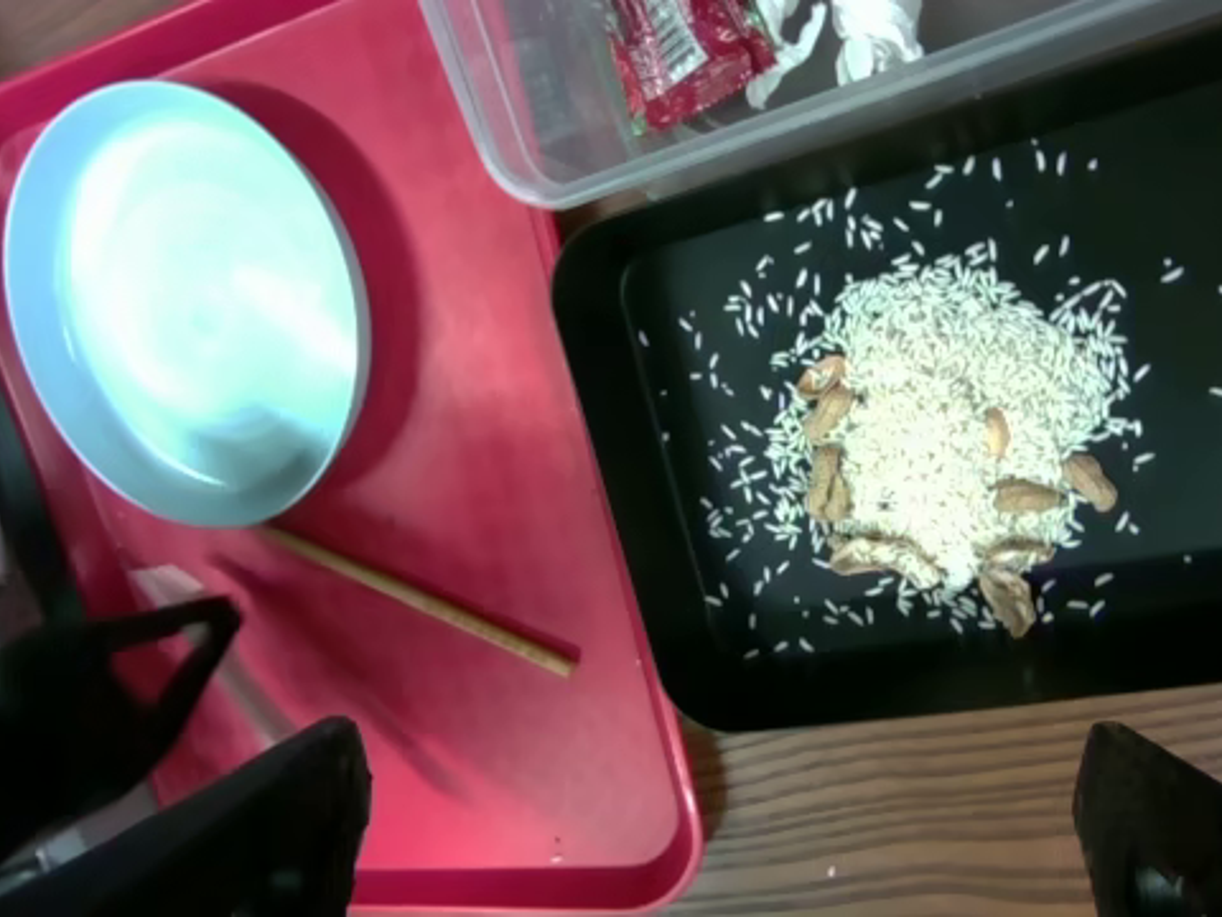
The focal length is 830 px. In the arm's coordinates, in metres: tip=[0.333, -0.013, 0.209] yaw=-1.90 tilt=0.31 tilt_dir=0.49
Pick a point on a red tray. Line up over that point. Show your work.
Red tray: pixel (533, 798)
Where the gripper would land: (860, 431)
Gap right in the picture ~ -0.142 m
Gap up in the picture ~ -0.181 m
Picture right, in the arm's axes = (cos(yaw), sin(yaw)) = (cos(-1.90), sin(-1.90)) = (-0.323, -0.946)
Picture up, in the arm's axes = (-sin(yaw), cos(yaw)) = (0.946, -0.323)
Move = gap right * picture right + gap up * picture up = -0.142 * (-0.323, -0.946) + (-0.181) * (0.946, -0.323) = (-0.125, 0.193) m
Goal = tip + move = (0.333, -0.013) + (-0.125, 0.193) = (0.208, 0.180) m
Length of the move = sqrt((-0.125)**2 + 0.193**2) = 0.230 m
Lined up already (within 0.02 m)? 0.230 >= 0.02, so no
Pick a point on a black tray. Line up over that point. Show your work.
Black tray: pixel (1200, 115)
Where the gripper would land: (860, 431)
Gap right in the picture ~ 0.100 m
Gap up in the picture ~ 0.103 m
Picture right, in the arm's axes = (cos(yaw), sin(yaw)) = (cos(-1.90), sin(-1.90)) = (-0.323, -0.946)
Picture up, in the arm's axes = (-sin(yaw), cos(yaw)) = (0.946, -0.323)
Move = gap right * picture right + gap up * picture up = 0.100 * (-0.323, -0.946) + 0.103 * (0.946, -0.323) = (0.065, -0.128) m
Goal = tip + move = (0.333, -0.013) + (0.065, -0.128) = (0.398, -0.141) m
Length of the move = sqrt(0.065**2 + (-0.128)**2) = 0.144 m
Lined up already (within 0.02 m)? 0.144 >= 0.02, so no
